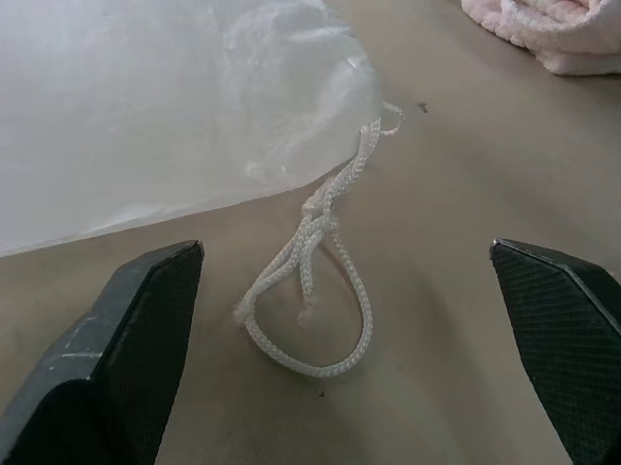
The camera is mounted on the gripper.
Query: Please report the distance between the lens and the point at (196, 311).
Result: about 11.1 centimetres
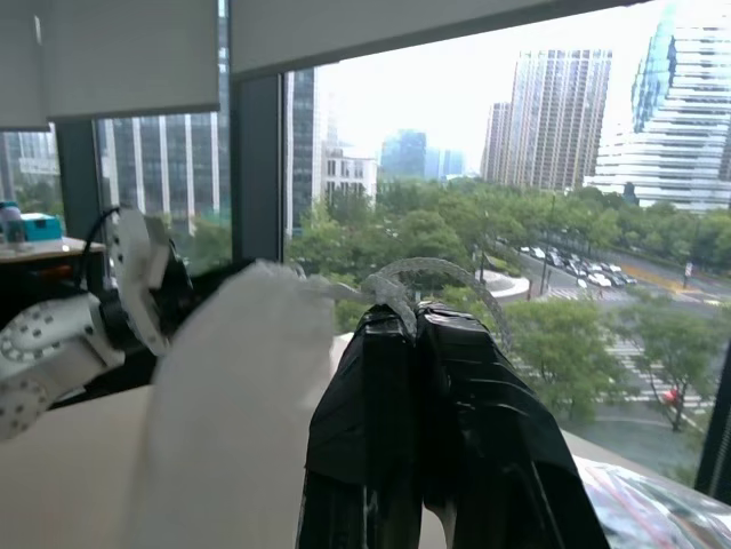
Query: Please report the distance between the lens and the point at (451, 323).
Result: about 8.1 centimetres
